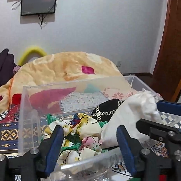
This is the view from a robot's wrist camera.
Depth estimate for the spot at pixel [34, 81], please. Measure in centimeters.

~63.5 cm

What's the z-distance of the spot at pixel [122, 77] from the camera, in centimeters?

~27.7 cm

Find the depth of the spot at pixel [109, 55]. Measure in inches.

~69.7 in

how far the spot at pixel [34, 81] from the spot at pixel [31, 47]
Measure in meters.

~0.905 m

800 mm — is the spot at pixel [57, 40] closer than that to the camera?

No

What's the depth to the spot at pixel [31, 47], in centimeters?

~128.6 cm

